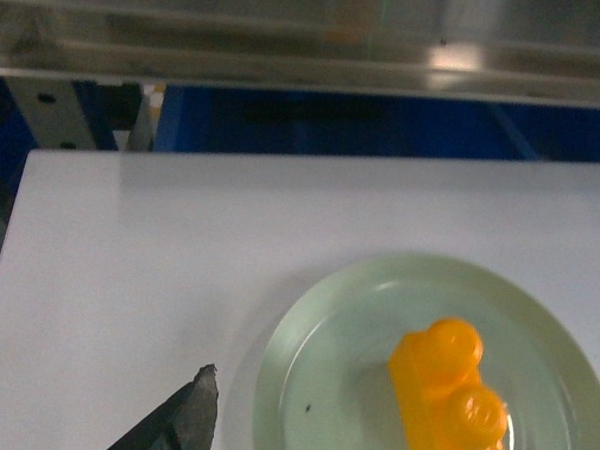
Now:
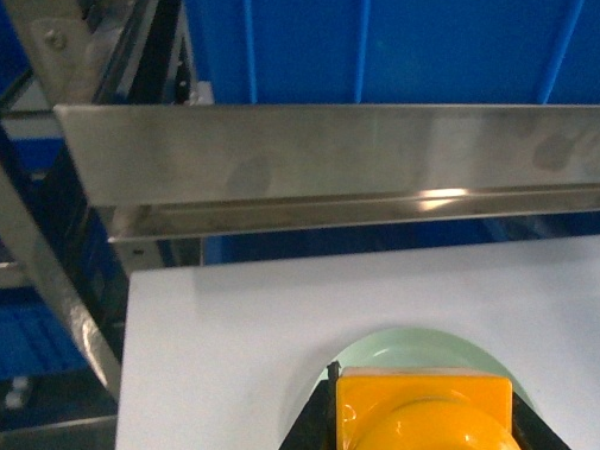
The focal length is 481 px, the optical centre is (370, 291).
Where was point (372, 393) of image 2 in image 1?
moved
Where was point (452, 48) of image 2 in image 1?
out of view
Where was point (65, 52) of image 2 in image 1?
out of view
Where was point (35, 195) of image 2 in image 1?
out of view
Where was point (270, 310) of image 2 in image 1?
[227, 217]
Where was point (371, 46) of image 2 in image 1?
out of view
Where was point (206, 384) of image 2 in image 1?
[119, 311]
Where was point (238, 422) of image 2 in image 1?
[162, 369]
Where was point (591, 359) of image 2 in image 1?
out of view
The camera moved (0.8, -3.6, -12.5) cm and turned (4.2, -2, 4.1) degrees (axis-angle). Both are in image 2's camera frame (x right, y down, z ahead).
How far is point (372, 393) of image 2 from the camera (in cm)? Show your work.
Same point in image 1: it moved, so can't triangulate
Estimated depth ≈ 8.1 cm
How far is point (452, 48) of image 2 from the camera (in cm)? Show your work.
Same point in image 1: out of view, so can't triangulate
Estimated depth ≈ 30.2 cm
